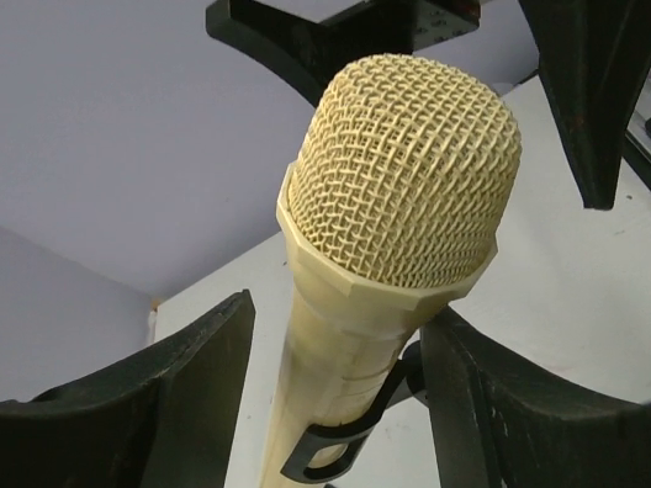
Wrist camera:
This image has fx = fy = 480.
Distance from camera: which is greater, the spot at (143, 90) or the spot at (41, 467)? Answer in JSON. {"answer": "spot at (143, 90)"}
What is the distance between the camera and the spot at (216, 334)? In millimetres, please. Answer in JSON. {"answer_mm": 114}
How far off is the spot at (649, 328) from whoever took this picture? In millimetres, please. Answer in JSON. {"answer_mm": 386}
Guess how far the spot at (307, 162) is from the lens. In millimetres, please. Answer in JSON. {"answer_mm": 95}
What depth would a depth sensor at the camera report for the spot at (254, 429)? In millimetres, please. Answer in JSON. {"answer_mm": 587}
